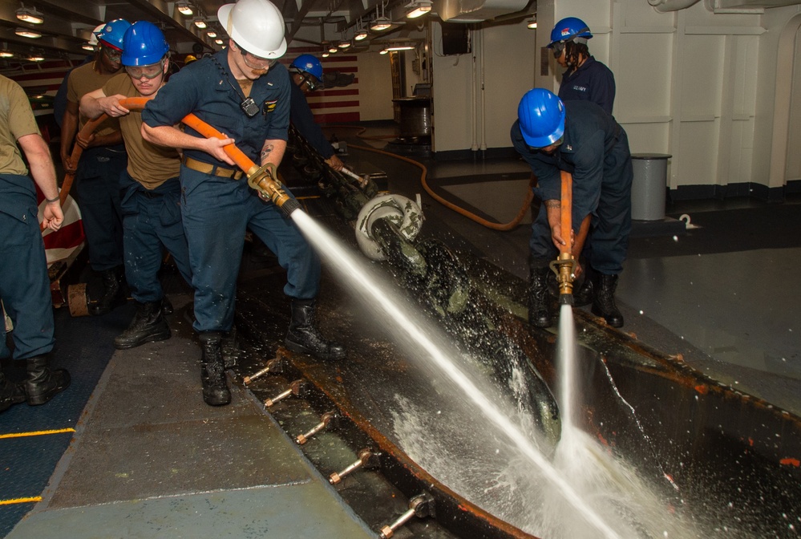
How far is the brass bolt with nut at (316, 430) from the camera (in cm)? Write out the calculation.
Edge pixels: (297, 444), (335, 413)
Physical span ≈ 20.7 cm
Span in the image = sqrt((335 - 297)^2 + (444 - 413)^2) = 49 px
Focal length ≈ 620 px
Distance = focal length * physical span / span in the image = 620 * 20.7 / 49 = 261.9 cm
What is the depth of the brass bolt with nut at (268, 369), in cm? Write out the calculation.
Edge pixels: (242, 379), (282, 363)
Physical span ≈ 21.7 cm
Span in the image = sqrt((282 - 242)^2 + (379 - 363)^2) = 43 px
Distance = focal length * physical span / span in the image = 620 * 21.7 / 43 = 312.9 cm
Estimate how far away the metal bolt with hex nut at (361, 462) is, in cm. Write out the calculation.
Edge pixels: (328, 477), (380, 455)
Physical span ≈ 21.1 cm
Span in the image = sqrt((380 - 328)^2 + (477 - 455)^2) = 56 px
Distance = focal length * physical span / span in the image = 620 * 21.1 / 56 = 233.6 cm
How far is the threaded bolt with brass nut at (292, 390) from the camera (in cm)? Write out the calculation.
Edge pixels: (264, 401), (307, 385)
Physical span ≈ 21.4 cm
Span in the image = sqrt((307 - 264)^2 + (401 - 385)^2) = 46 px
Distance = focal length * physical span / span in the image = 620 * 21.4 / 46 = 288.4 cm
